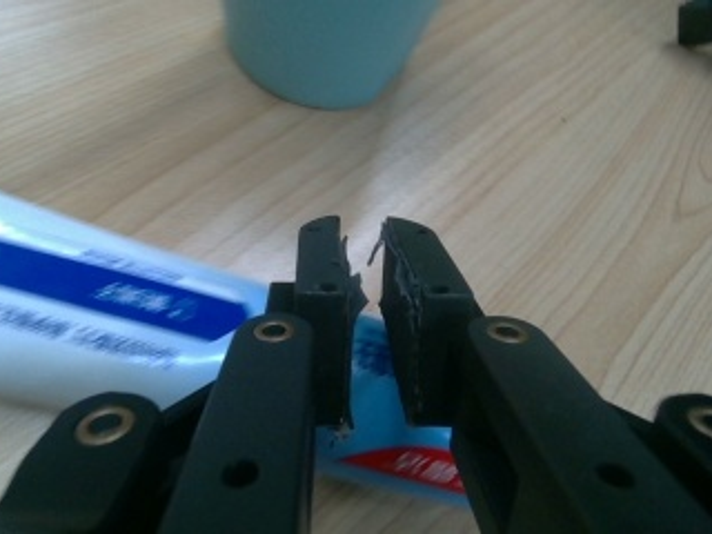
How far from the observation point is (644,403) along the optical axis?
0.502ft

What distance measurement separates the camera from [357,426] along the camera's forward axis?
0.279 feet

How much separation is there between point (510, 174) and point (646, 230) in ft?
0.18

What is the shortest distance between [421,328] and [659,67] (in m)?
0.22

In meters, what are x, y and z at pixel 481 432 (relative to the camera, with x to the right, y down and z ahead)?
(0.019, 0.025, 0.074)

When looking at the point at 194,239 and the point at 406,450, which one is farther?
the point at 194,239

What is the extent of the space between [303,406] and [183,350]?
1.42 inches

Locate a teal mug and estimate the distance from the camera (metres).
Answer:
(328, 52), 0.146 metres

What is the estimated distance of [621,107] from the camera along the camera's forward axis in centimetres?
21.1

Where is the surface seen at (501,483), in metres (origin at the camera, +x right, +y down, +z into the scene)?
(0.021, 0.031, 0.070)

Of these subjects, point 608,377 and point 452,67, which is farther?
point 452,67

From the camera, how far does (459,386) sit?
8.0cm

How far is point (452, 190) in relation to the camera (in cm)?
17.0

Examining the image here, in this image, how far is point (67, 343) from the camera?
0.310 feet

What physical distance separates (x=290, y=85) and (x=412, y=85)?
52 mm

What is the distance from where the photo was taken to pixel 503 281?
0.16m

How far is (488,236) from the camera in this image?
0.543 ft

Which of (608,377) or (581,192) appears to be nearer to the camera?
(608,377)
